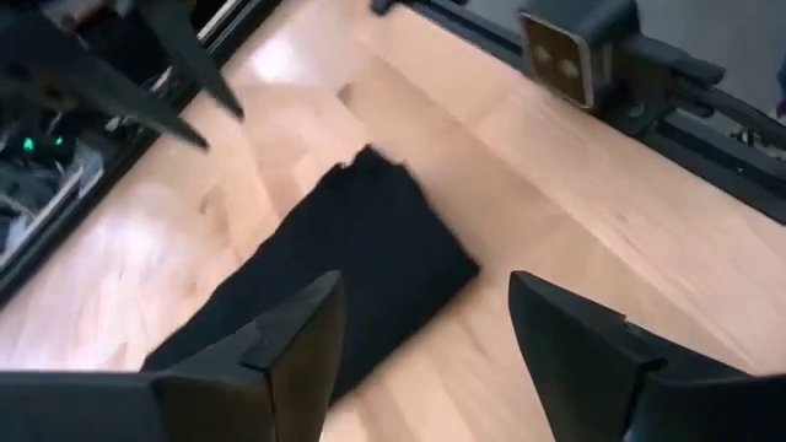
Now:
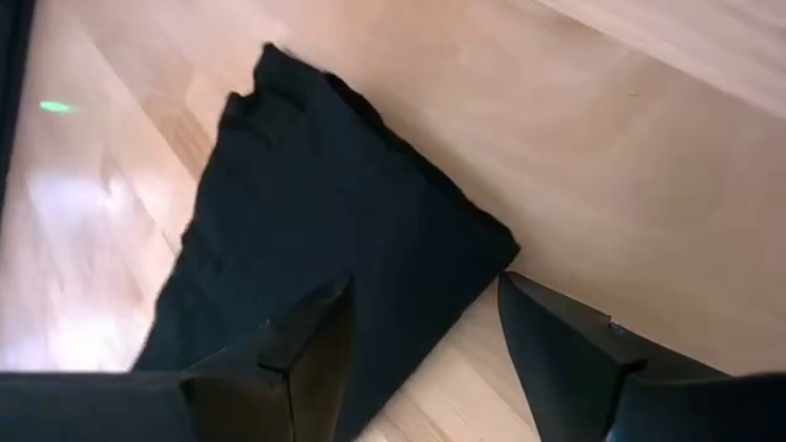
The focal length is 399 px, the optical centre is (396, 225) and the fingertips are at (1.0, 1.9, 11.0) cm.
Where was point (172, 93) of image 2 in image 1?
[285, 162]
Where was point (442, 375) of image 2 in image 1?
[408, 366]
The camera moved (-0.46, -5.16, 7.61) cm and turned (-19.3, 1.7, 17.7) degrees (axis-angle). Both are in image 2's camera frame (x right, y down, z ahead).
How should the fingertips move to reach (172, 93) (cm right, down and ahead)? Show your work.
In image 1: (285, 162)
Lens distortion: small
Without the rotation = (285, 162) rotated by (19.3, -1.7, -17.7) degrees = (222, 57)
Shift in x = 222 - 172 = 50 px
Pixels from centre = 222 - 396 = -174 px
Depth = (focal length * move right - pixels from centre * move ahead) / shift = (399 * (-0.46) - (-174) * 7.61) / 50 = (-183.54 - (-1324.14)) / 50 = 1140.6 / 50 = 22.8 cm
Right of the camera = (x - centre x) * depth / focal length = (172 - 396) * 22.8 / 399 = -12.8 cm
Down from the camera = (y - centre y) * depth / focal length = (93 - 225) * 22.8 / 399 = -7.5 cm
Offset = (right, down, depth) - fingertips = (-12.8, -7.5, 22.8) - (1.0, 1.9, 11.0) = (-13.8, -9.4, 11.8) cm
Between the fingers? no
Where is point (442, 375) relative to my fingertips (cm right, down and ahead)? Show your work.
In image 1: (408, 366)
Lens distortion: small
Without the rotation = (408, 366) rotated by (19.3, -1.7, -17.7) degrees = (416, 220)
Shift in y = 220 - 375 = -155 px
Pixels from centre = 220 - 225 = -5 px
Depth = (focal length * move down - pixels from centre * move ahead) / shift = (399 * (-5.16) - (-5) * 7.61) / (-155) = (-2058.84 - (-38.05)) / (-155) = -2020.79 / (-155) = 13.0 cm
Right of the camera = (x - centre x) * depth / focal length = (442 - 396) * 13.0 / 399 = 1.5 cm
Down from the camera = (y - centre y) * depth / focal length = (375 - 225) * 13.0 / 399 = 4.9 cm
Offset = (right, down, depth) - fingertips = (1.5, 4.9, 13.0) - (1.0, 1.9, 11.0) = (0.5, 3.0, 2.0) cm
Between the fingers? no
